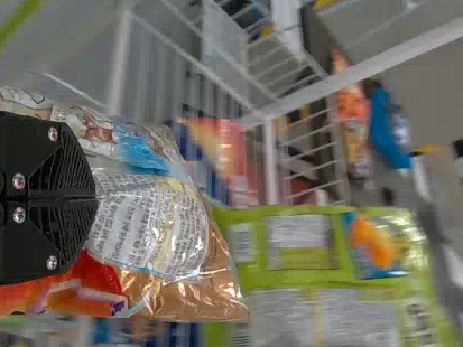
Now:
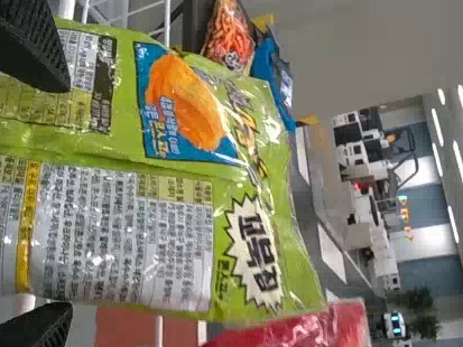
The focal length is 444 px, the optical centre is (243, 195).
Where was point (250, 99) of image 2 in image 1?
[401, 227]
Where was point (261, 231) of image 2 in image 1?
[420, 311]
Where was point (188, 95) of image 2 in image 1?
[371, 239]
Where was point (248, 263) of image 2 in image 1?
[415, 330]
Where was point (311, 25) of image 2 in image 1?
[418, 66]
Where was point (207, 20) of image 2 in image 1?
hidden
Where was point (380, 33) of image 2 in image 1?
out of view
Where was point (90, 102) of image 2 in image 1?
[327, 253]
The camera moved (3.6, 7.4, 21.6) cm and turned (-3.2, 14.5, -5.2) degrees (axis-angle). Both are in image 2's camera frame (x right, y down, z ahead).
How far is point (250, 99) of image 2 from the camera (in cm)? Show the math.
Same point in image 1: (401, 227)
Lens distortion: small
With the camera's turn undone = (401, 227) rotated by (3.2, -14.5, 5.2) degrees = (280, 209)
Shift in y = 209 - 99 = 110 px
Pixels from centre = 209 - 195 = 14 px
Depth = (focal length · move down - pixels from centre · move ahead) / shift = (444 · 7.4 - 14 · 21.6) / 110 = (3285.6 - 302.4) / 110 = 2983.2 / 110 = 27.1 cm
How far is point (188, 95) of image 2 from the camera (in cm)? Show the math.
Same point in image 1: (371, 239)
Lens distortion: small
With the camera's turn undone = (371, 239) rotated by (3.2, -14.5, 5.2) degrees = (252, 219)
Shift in y = 219 - 95 = 124 px
Pixels from centre = 219 - 195 = 24 px
Depth = (focal length · move down - pixels from centre · move ahead) / shift = (444 · 7.4 - 24 · 21.6) / 124 = (3285.6 - 518.4) / 124 = 2767.2 / 124 = 22.3 cm
